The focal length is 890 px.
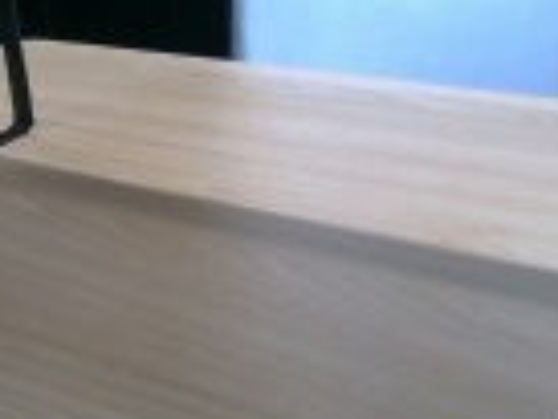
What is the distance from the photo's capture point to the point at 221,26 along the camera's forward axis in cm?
184.9

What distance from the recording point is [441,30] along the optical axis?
193.4 cm

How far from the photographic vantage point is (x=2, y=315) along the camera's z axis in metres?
0.359

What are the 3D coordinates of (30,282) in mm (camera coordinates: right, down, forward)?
(-111, 32, 382)

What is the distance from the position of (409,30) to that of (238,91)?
1.395 m

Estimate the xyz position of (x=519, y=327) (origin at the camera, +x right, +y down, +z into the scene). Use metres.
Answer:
(0.090, 0.046, 0.355)

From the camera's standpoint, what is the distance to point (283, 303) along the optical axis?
36.9cm

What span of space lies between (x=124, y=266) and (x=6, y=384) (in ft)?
0.312

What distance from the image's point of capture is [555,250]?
412mm

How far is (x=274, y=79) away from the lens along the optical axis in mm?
644

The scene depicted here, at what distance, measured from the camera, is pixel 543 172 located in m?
0.490

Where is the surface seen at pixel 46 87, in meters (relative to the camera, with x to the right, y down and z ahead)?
(-0.171, -0.090, 0.639)

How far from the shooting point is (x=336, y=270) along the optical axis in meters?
0.393

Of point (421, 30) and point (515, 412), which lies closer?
point (515, 412)

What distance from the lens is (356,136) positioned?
0.538m

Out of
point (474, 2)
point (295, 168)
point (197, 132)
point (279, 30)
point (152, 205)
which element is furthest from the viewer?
point (279, 30)

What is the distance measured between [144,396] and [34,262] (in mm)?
120

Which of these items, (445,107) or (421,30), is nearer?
(445,107)

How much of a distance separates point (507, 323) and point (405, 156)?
0.561 feet

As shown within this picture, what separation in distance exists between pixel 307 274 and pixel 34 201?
16.0 cm

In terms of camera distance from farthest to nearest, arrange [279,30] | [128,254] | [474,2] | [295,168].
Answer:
[279,30], [474,2], [295,168], [128,254]

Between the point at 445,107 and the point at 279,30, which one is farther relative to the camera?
the point at 279,30

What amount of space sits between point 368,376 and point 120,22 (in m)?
1.528
